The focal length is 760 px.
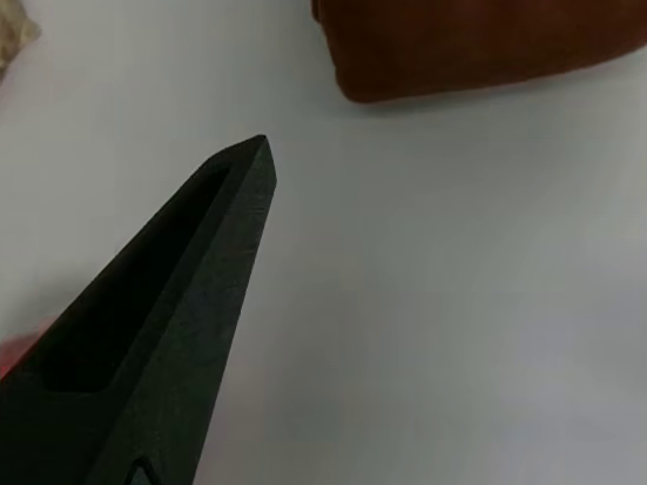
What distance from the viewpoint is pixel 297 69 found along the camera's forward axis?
11.82 inches

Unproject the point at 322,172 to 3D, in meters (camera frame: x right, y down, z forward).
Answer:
(0.001, -0.027, 0.295)

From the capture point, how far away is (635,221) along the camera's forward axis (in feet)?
0.868

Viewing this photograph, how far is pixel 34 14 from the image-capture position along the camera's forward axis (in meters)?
0.327

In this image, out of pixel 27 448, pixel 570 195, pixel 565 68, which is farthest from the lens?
pixel 570 195

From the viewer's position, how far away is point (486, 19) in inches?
9.46

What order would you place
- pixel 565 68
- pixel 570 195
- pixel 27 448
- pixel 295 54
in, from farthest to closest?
pixel 295 54 > pixel 570 195 > pixel 565 68 > pixel 27 448

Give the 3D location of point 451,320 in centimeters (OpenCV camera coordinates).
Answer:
(4.7, 2.8, 27.9)

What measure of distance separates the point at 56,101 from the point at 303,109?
9.7 cm

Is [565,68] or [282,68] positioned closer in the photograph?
[565,68]

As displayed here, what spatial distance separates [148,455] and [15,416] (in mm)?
13

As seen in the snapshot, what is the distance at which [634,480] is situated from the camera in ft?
0.848

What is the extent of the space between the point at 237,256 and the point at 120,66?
9.06 inches

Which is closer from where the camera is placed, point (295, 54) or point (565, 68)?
point (565, 68)

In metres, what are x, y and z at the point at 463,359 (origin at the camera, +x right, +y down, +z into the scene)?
(0.051, 0.043, 0.277)

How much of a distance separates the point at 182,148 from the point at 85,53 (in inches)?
2.21

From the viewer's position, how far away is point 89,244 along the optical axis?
12.38 inches

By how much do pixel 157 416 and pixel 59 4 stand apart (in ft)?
0.917

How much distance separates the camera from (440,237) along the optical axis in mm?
282

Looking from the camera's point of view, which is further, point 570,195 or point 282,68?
point 282,68

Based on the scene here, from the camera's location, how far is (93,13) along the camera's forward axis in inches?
12.68

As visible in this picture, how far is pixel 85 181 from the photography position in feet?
1.041

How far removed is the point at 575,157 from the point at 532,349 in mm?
73
